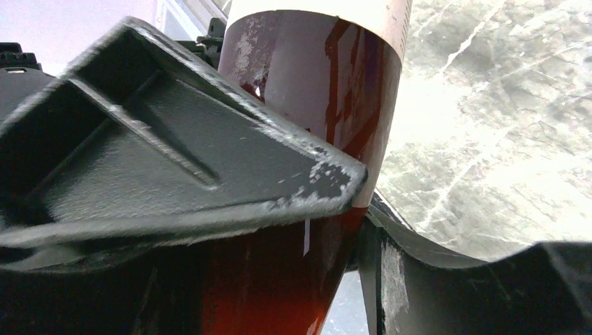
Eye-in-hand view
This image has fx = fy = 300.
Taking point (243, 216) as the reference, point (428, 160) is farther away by 24.3cm.
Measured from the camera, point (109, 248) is 7.0cm away.
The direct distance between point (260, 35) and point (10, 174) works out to 7.6cm.
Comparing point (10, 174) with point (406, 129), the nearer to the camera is point (10, 174).
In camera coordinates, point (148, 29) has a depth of 8.1cm.
